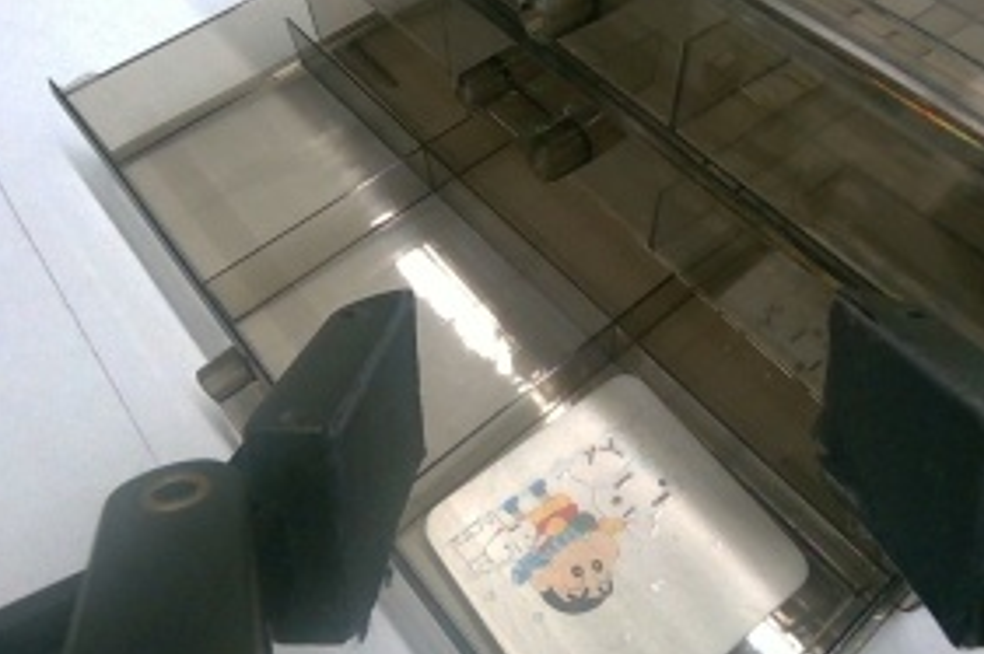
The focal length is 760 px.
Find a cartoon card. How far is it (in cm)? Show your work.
Pixel: (621, 561)
Opposite edges: (503, 648), (718, 469)
Apparent span = sqrt((718 - 503)**2 + (648 - 469)**2) = 280 px
Physical span ~ 5.6 cm
Depth = focal length * physical span / apparent span = 760 * 5.6 / 280 = 15.2 cm
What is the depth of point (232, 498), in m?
0.065
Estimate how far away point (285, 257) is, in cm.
20.5
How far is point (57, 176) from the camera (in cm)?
22.2
